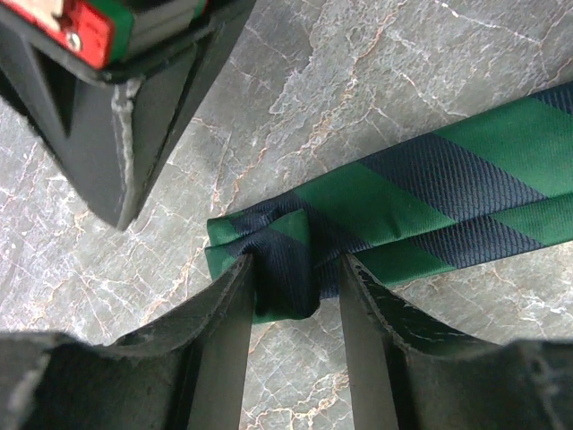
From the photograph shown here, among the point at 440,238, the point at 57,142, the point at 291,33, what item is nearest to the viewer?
the point at 57,142

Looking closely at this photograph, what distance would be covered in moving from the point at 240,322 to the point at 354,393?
3.8 centimetres

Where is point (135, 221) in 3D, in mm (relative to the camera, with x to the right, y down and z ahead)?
(-75, 3, 197)

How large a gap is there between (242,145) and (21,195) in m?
0.151

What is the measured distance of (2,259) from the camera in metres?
0.243

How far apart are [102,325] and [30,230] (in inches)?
2.89

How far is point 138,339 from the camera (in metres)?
0.076

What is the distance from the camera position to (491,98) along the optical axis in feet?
0.419

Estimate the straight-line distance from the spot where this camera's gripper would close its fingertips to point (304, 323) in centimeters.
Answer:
3.0

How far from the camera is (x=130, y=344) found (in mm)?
71

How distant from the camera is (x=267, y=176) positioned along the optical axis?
0.165 m

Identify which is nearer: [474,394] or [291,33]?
[474,394]

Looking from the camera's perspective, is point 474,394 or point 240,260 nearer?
point 474,394

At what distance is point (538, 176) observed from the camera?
0.113 m

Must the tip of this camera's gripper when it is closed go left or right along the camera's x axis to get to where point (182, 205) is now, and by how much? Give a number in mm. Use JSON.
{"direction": "left", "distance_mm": 53}

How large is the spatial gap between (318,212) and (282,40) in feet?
0.239

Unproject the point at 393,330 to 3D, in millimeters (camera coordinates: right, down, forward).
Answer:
(22, 24, 78)

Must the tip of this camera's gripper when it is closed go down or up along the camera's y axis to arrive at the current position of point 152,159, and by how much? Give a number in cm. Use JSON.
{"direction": "up", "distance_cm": 3.4}

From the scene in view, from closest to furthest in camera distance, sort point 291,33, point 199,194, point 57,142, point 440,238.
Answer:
1. point 57,142
2. point 440,238
3. point 291,33
4. point 199,194

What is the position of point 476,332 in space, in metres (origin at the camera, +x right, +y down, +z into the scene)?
(0.068, 0.042, 0.135)

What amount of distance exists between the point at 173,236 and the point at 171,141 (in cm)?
8.4

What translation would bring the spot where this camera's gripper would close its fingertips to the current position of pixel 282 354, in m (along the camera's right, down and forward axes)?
(-0.006, 0.041, 0.019)

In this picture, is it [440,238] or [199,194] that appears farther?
[199,194]

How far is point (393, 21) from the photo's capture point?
5.48 inches

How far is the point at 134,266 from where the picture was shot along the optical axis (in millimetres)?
199

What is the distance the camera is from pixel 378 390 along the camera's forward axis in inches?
3.04

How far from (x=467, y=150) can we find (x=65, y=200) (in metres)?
0.203
